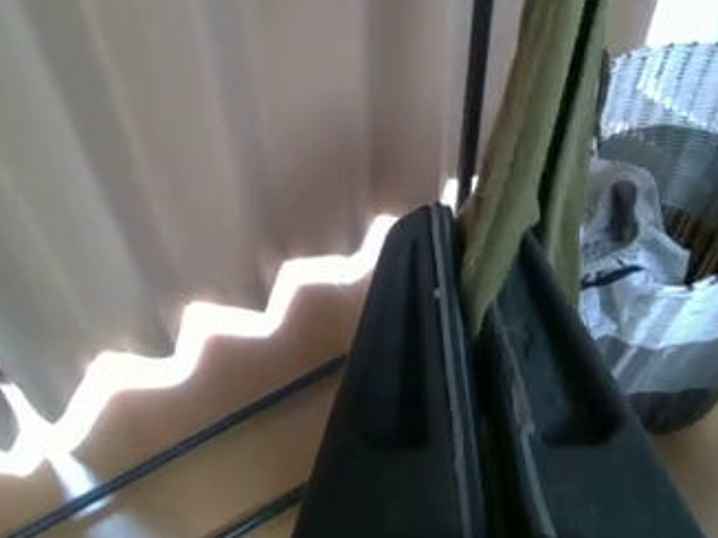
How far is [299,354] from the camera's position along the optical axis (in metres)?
1.202

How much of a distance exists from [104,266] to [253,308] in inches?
11.71

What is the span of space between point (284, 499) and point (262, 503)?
0.108 ft

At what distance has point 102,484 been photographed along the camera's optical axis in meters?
1.061

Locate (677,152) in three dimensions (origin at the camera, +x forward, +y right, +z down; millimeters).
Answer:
(1118, 517, -190)

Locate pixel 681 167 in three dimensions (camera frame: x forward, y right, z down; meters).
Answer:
(1.137, 0.534, -0.168)

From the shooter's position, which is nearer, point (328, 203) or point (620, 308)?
point (620, 308)

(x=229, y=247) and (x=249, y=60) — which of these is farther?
(x=229, y=247)

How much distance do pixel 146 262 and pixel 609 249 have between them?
66.0 centimetres

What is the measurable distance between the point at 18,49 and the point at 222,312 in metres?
0.560

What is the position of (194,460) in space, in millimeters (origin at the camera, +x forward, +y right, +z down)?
(1083, -247, 287)

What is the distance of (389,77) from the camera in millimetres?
1082

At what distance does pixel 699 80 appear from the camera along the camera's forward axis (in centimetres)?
104.4

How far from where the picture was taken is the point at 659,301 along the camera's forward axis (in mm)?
727

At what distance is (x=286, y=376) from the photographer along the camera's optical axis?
1.175 metres

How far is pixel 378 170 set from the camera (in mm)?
1201

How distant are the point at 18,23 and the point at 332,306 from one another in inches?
26.83

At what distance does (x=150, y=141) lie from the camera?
3.043 ft

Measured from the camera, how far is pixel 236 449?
3.584 feet

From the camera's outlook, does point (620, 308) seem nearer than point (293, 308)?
Yes

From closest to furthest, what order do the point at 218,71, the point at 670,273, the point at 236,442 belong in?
the point at 670,273 < the point at 218,71 < the point at 236,442

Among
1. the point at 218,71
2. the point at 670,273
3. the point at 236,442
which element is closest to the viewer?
the point at 670,273

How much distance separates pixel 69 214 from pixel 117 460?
390mm
